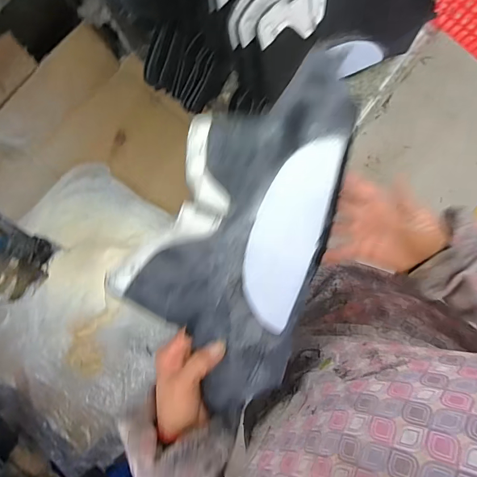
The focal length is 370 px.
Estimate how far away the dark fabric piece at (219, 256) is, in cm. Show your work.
Endpoints: (328, 51), (209, 412)
Real size ≈ 40.4 cm
Apparent size = √((328 - 209)² + (412 - 51)²) = 380 px
Depth = focal length × real size / apparent size = 370 × 40.4 / 380 = 39.3 cm
